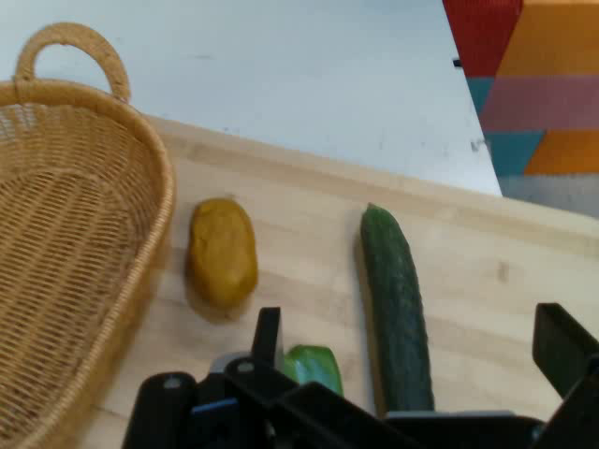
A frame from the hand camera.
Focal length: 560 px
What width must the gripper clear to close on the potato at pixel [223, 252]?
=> 0.05 m.
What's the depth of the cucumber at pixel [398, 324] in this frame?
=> 0.42 m.
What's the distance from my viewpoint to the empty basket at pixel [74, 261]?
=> 0.48 m.
